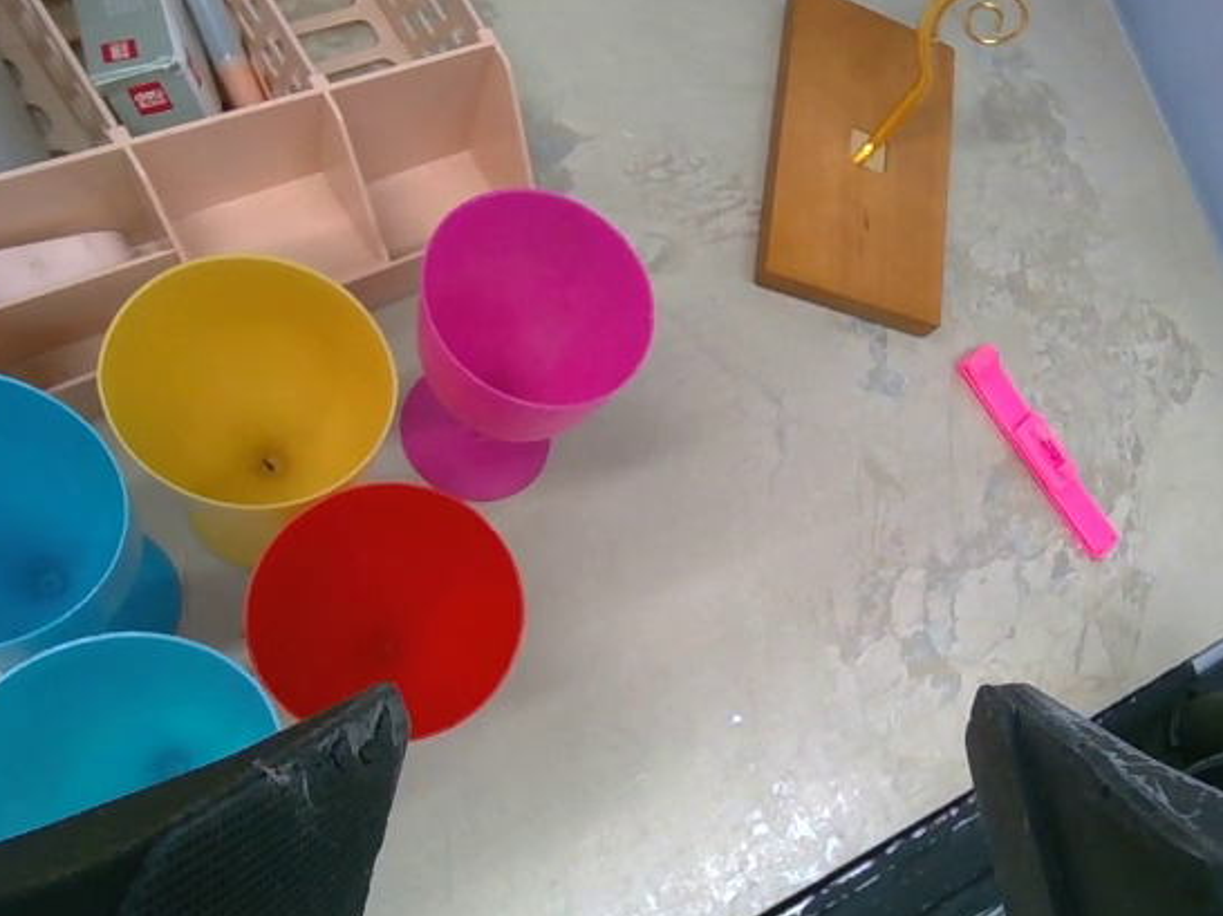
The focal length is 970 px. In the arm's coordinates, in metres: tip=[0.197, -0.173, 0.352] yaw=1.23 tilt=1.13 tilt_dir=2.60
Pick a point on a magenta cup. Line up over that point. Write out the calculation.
Magenta cup: pixel (536, 283)
Going straight down, the gripper lands at: (451, 764)
Gap right in the image ≈ 0.004 m
Gap up in the image ≈ 0.188 m
Image right, in the arm's axes = (cos(yaw), sin(yaw)) = (cos(1.23), sin(1.23)) = (0.334, 0.942)
Image up, in the arm's axes = (-sin(yaw), cos(yaw)) = (-0.942, 0.334)
Move = gap right × image right + gap up × image up = 0.004 × (0.334, 0.942) + 0.188 × (-0.942, 0.334) = (-0.176, 0.067) m
Goal = tip + move = (0.197, -0.173) + (-0.176, 0.067) = (0.021, -0.106) m
Length of the move = √((-0.176)² + 0.067²) = 0.188 m
Already lined up (within 0.02 m)? 0.188 ≥ 0.02, so no
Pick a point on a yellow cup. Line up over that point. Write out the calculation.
Yellow cup: pixel (245, 368)
Going straight down, the gripper lands at: (451, 764)
Gap right in the image ≈ -0.096 m
Gap up in the image ≈ 0.137 m
Image right, in the arm's axes = (cos(yaw), sin(yaw)) = (cos(1.23), sin(1.23)) = (0.334, 0.942)
Image up, in the arm's axes = (-sin(yaw), cos(yaw)) = (-0.942, 0.334)
Move = gap right × image right + gap up × image up = -0.096 × (0.334, 0.942) + 0.137 × (-0.942, 0.334) = (-0.161, -0.045) m
Goal = tip + move = (0.197, -0.173) + (-0.161, -0.045) = (0.036, -0.218) m
Length of the move = √((-0.161)² + (-0.045)²) = 0.167 m
Already lined up (within 0.02 m)? 0.167 ≥ 0.02, so no
